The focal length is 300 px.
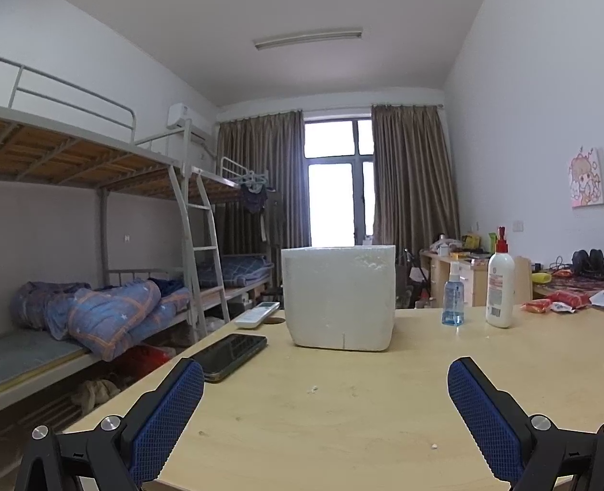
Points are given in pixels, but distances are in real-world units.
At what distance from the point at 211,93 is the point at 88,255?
2911mm

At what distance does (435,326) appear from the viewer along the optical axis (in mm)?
527

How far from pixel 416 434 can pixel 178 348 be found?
225.6cm

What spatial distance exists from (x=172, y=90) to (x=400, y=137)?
3.04 metres

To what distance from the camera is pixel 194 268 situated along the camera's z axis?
1.86m

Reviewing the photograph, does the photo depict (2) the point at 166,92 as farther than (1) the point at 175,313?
Yes

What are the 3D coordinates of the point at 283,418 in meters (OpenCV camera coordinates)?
(-0.022, 0.173, 0.263)

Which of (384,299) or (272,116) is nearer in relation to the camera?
(384,299)

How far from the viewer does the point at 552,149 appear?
4.248 feet

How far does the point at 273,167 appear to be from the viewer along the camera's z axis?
4040 mm

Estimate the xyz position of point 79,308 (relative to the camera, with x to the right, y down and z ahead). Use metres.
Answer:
(-1.060, 0.260, 1.087)

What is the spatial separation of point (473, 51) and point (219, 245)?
13.493 ft

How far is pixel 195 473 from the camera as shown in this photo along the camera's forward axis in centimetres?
17.3

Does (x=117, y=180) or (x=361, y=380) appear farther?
(x=117, y=180)

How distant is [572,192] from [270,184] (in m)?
3.53

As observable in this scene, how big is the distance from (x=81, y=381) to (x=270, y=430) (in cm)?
164.8

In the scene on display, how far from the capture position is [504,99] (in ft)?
5.99

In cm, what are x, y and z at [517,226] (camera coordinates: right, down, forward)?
(170.0, -19.6, 190.8)

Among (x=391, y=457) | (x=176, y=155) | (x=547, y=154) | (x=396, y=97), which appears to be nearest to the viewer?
(x=391, y=457)

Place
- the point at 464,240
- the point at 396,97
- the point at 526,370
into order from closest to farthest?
the point at 526,370
the point at 464,240
the point at 396,97

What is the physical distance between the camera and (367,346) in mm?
433

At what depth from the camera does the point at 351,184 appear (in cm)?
404.1

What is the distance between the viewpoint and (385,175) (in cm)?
373.1
